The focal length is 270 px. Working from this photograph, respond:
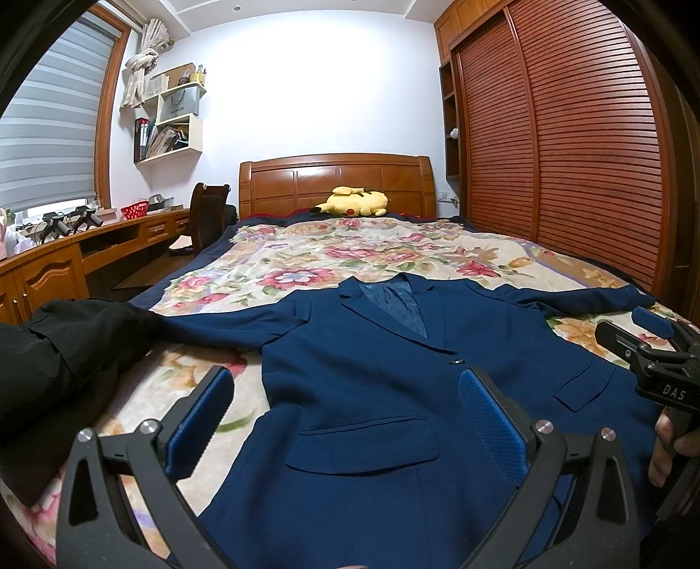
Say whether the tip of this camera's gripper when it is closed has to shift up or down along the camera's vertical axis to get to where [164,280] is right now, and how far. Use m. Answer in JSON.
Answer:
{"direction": "up", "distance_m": 0.068}

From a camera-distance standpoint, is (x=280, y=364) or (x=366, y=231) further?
(x=366, y=231)

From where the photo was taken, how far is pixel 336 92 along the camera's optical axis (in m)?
1.69

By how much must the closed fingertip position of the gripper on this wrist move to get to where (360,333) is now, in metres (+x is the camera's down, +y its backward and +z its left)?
(0.032, -0.287, -0.019)

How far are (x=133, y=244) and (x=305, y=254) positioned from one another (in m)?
1.02

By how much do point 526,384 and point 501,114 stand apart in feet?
4.92

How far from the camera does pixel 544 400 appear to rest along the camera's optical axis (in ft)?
0.73

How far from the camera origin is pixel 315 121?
1.76m

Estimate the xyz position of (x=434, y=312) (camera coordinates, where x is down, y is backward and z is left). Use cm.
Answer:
(4.0, -48.4, -16.1)

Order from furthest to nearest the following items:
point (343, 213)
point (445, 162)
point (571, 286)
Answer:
point (445, 162) → point (343, 213) → point (571, 286)

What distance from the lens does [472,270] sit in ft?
2.41

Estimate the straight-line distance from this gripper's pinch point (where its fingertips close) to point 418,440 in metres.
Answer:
0.13

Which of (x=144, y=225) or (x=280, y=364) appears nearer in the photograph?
(x=280, y=364)

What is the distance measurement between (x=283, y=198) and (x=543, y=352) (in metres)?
1.84

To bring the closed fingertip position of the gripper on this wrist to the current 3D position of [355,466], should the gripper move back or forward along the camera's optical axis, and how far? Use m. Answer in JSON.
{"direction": "forward", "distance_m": 0.057}

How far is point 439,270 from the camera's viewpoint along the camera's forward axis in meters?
0.74

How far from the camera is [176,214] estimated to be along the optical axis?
1585 mm

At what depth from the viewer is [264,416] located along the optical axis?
0.23 metres

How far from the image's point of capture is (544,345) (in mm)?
329

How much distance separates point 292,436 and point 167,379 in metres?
0.22

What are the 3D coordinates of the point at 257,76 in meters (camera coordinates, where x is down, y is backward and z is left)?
(-1.716, -1.550, 0.730)

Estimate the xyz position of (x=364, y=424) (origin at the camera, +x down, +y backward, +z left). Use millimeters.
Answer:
(121, -222, -15)

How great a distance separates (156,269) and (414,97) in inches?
87.80

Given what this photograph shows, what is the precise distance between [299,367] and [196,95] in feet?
7.22

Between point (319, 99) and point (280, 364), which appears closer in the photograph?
point (280, 364)

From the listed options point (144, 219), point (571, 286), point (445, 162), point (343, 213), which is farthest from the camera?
point (445, 162)

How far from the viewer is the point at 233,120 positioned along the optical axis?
166.2 cm
